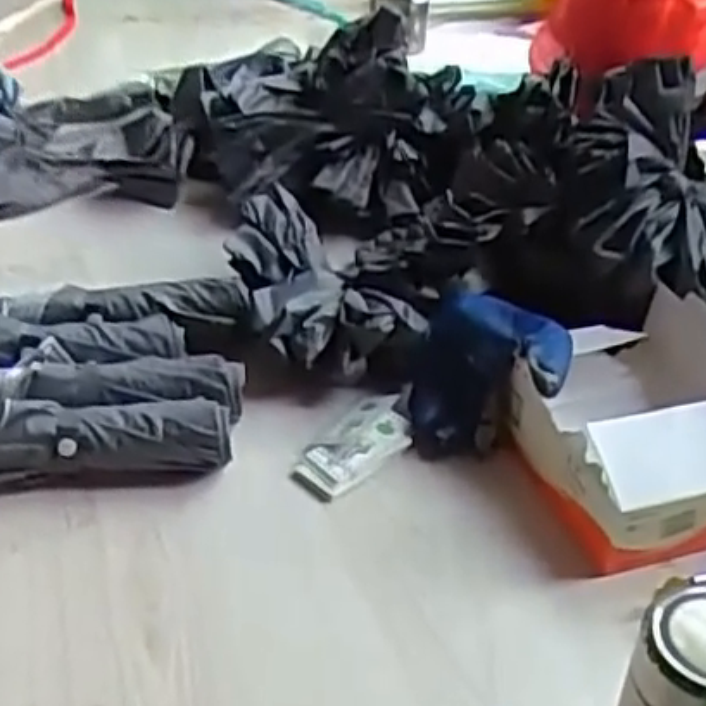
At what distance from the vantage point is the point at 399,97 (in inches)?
45.32

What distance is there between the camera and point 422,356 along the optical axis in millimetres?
857

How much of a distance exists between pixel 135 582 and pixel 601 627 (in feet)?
1.042

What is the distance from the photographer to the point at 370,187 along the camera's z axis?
3.657 ft

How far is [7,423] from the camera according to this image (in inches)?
30.46

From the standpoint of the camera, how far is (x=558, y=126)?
0.974 meters

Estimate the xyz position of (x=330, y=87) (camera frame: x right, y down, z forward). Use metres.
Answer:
(-0.026, -0.310, 1.225)

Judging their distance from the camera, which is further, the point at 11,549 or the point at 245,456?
the point at 245,456

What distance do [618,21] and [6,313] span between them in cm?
65.4

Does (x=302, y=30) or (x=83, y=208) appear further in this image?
(x=302, y=30)

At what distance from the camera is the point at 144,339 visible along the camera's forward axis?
885 millimetres

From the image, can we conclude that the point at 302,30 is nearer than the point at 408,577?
No

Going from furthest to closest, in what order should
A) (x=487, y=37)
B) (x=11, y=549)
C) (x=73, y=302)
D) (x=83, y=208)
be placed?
(x=487, y=37)
(x=83, y=208)
(x=73, y=302)
(x=11, y=549)

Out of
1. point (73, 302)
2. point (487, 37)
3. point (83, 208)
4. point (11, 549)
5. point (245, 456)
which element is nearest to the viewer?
point (11, 549)

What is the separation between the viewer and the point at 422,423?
82.8 centimetres

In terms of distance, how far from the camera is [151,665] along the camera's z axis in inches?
26.52

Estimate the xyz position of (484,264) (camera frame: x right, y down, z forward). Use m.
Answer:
(0.116, -0.078, 0.924)

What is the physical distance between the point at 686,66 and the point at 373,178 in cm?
37.4

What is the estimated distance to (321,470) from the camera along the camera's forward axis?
800mm

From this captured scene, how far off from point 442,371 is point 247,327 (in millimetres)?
176

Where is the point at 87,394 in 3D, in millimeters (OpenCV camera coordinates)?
(-208, 33, 828)

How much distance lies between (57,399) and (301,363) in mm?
196

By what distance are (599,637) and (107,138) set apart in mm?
855
